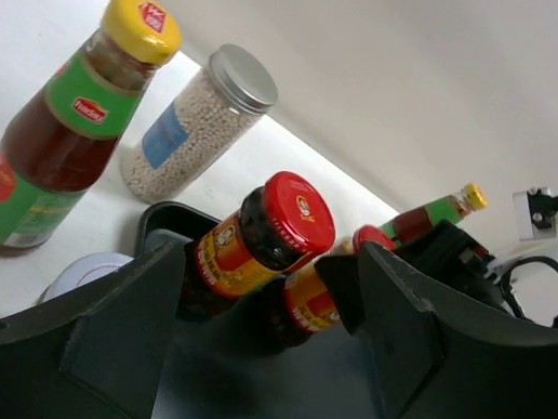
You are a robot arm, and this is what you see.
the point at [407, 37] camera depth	22.7 inches.
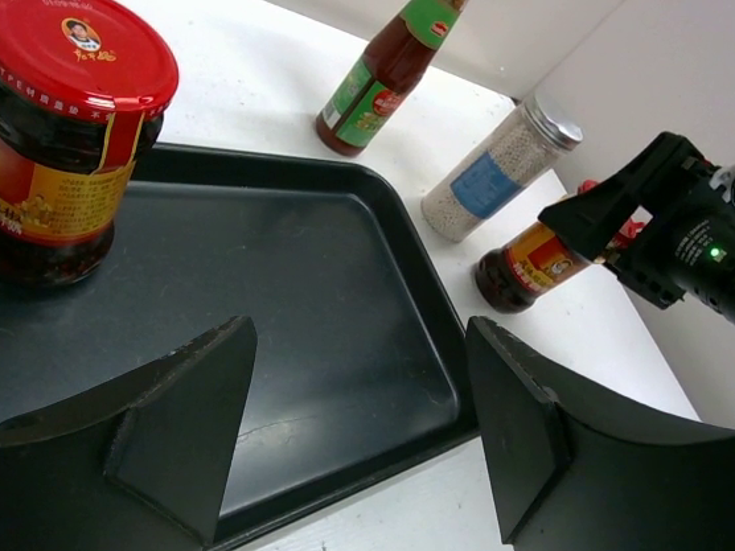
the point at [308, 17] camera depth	22.9 inches.
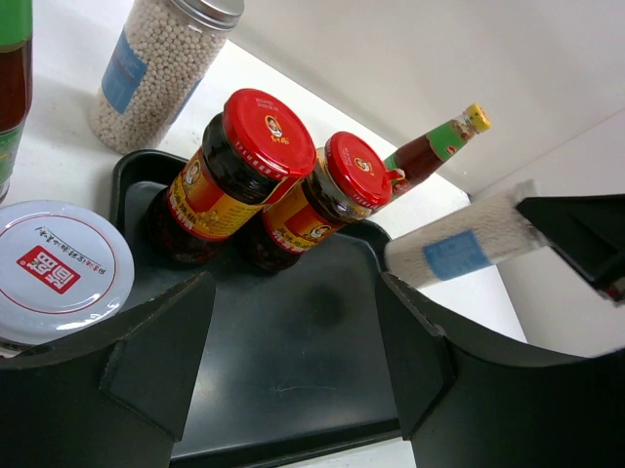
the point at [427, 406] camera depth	3.5 inches.
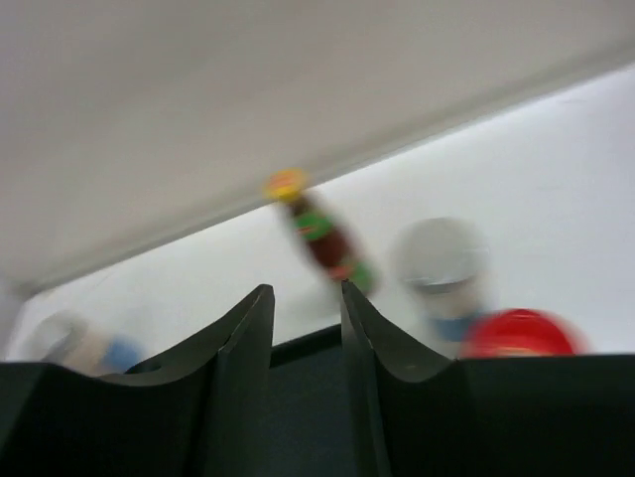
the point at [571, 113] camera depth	18.7 inches.
